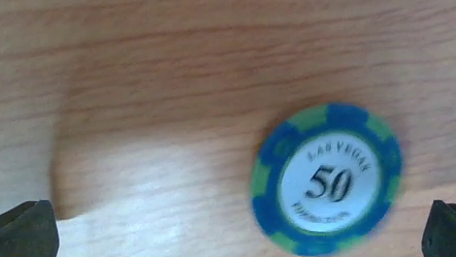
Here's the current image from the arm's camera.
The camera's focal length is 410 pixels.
In this image, the blue-white chip near <325, 181> sits on the gripper's right.
The forward distance from the fingertips along the gripper's axis to the blue-white chip near <325, 181> is 9 mm.
